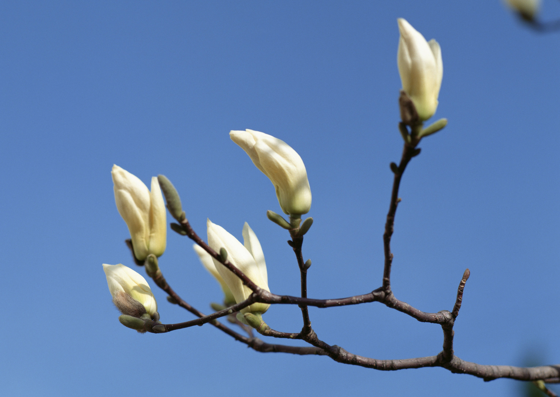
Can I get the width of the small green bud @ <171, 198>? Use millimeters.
8 millimeters

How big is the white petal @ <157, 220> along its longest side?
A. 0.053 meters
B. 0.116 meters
A

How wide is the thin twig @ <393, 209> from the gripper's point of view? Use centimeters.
0.4 centimeters

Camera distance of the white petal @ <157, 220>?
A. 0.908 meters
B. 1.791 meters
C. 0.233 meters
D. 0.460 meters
D

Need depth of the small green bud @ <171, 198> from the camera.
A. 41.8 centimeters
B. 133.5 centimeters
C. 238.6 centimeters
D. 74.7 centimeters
A

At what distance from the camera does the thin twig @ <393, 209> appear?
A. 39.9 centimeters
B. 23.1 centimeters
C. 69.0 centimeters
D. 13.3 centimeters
A

